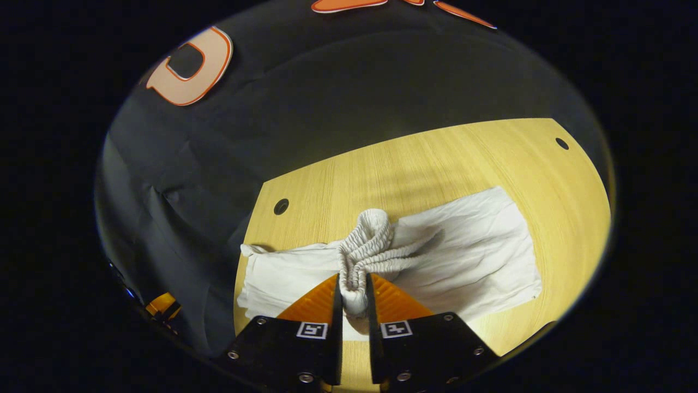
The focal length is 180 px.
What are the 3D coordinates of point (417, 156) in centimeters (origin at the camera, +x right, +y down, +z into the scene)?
(16.4, -12.0, 38.8)

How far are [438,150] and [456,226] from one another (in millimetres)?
241

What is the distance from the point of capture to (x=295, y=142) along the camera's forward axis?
44.1 cm

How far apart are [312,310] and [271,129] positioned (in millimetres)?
450

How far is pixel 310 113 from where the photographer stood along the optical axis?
361 millimetres

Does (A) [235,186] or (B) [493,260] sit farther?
(A) [235,186]

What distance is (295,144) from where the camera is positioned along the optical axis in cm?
44.6

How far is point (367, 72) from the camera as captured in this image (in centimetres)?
26.8

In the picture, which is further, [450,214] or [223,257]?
[223,257]

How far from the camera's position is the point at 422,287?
189 mm

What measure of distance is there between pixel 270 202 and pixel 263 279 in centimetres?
30.2

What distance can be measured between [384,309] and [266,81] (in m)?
0.449

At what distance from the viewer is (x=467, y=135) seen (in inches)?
13.90

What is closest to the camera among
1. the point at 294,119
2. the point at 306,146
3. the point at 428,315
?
the point at 428,315

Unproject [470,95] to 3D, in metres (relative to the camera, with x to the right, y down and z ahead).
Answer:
(0.313, -0.310, 0.291)

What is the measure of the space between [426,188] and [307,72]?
1.225 feet

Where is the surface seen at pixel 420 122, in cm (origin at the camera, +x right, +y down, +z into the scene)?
(18.4, -23.3, 39.0)

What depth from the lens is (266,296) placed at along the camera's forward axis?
294 mm

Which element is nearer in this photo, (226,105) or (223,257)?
(226,105)

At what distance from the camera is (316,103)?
13.29 inches

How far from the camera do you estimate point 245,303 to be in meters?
0.292

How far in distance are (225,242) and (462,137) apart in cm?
89.7

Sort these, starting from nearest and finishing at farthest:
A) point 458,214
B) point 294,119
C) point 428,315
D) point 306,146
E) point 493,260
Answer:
point 428,315, point 493,260, point 458,214, point 294,119, point 306,146
